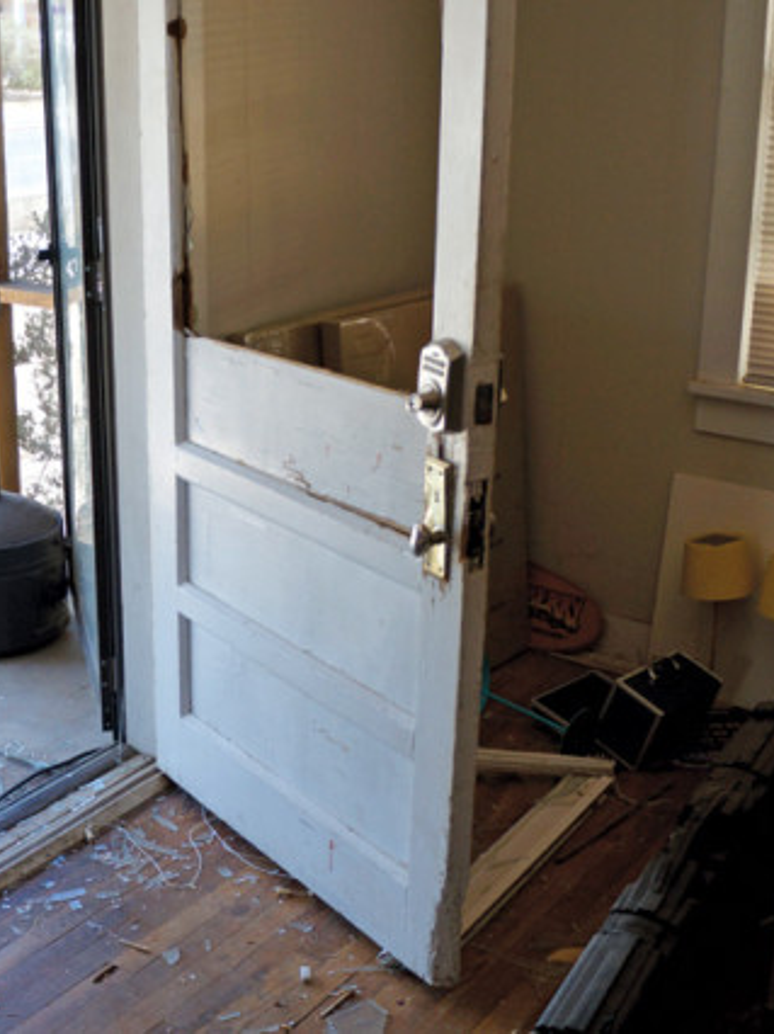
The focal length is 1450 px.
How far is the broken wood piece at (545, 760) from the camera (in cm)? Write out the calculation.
Opposite edges: (475, 761), (615, 766)
Actual size ≈ 29.8 cm
Apparent size = sqrt((615 - 475)^2 + (766 - 761)^2) = 140 px
Depth = focal length * actual size / apparent size = 1450 * 29.8 / 140 = 308.6 cm
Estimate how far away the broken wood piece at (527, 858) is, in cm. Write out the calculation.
Opposite edges: (613, 777), (461, 932)
Actual size ≈ 42.5 cm
Apparent size = sqrt((613 - 461)^2 + (932 - 777)^2) = 217 px
Depth = focal length * actual size / apparent size = 1450 * 42.5 / 217 = 284.0 cm
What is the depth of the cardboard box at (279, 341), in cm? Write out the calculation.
Opposite edges: (239, 342), (320, 340)
Actual size ≈ 15.3 cm
Apparent size = sqrt((320 - 239)^2 + (342 - 340)^2) = 81 px
Depth = focal length * actual size / apparent size = 1450 * 15.3 / 81 = 273.9 cm
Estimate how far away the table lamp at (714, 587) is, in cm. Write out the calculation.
Opposite edges: (714, 532), (714, 671)
Actual size ≈ 30.9 cm
Apparent size = 671 - 532 = 139 px
Depth = focal length * actual size / apparent size = 1450 * 30.9 / 139 = 322.3 cm
